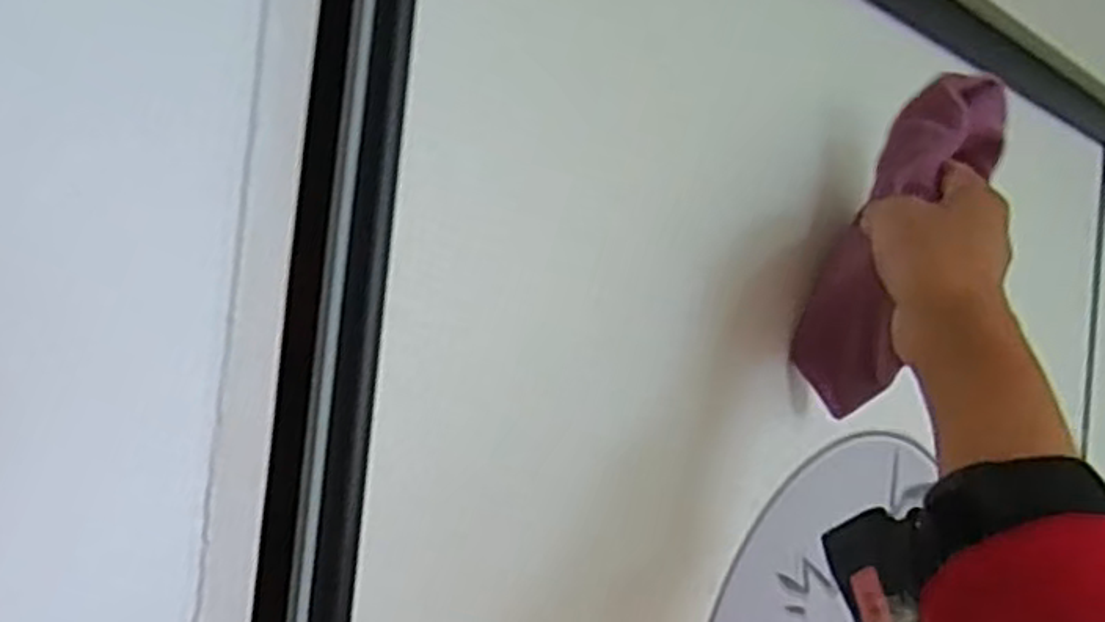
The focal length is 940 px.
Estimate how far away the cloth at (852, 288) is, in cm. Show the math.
Opposite edges: (987, 76), (830, 413)
Real size ≈ 19.1 cm
Size in pixels = √((987 - 830)² + (413 - 76)²) = 372 px
Depth = focal length · real size / size in pixels = 940 · 19.1 / 372 = 48.3 cm
